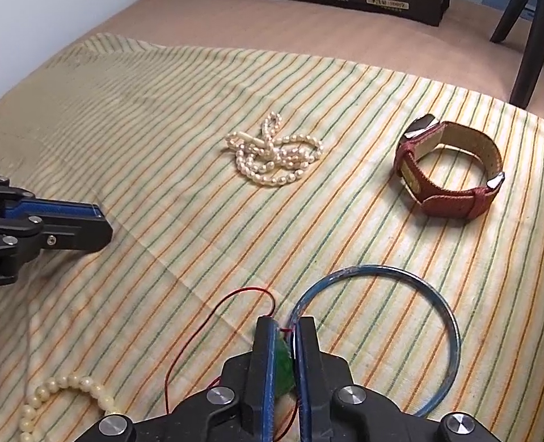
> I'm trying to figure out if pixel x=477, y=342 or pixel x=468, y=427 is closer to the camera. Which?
pixel x=468, y=427
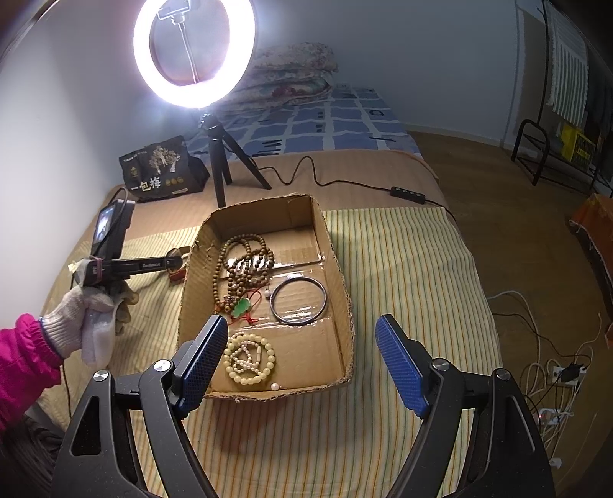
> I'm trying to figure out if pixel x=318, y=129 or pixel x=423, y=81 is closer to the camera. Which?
pixel x=318, y=129
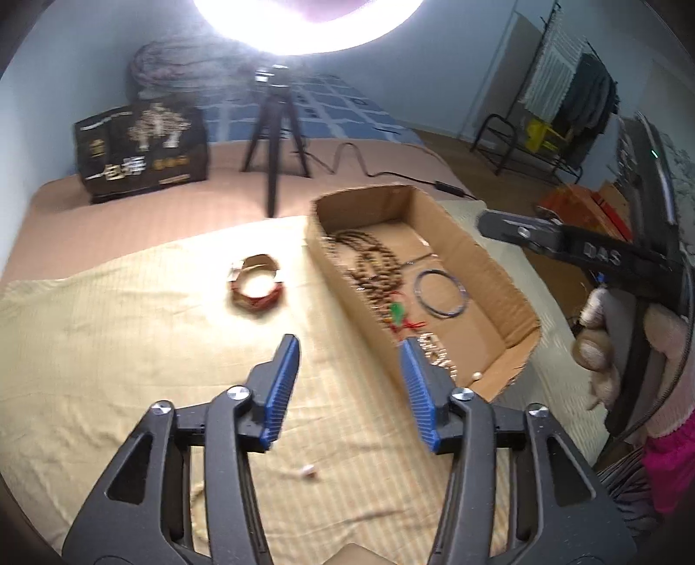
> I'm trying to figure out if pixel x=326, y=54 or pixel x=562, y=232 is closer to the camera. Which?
pixel x=562, y=232
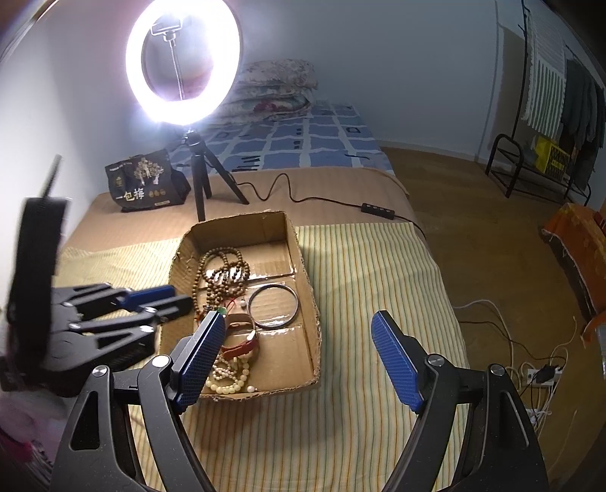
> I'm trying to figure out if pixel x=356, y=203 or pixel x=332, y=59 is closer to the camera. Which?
pixel x=356, y=203
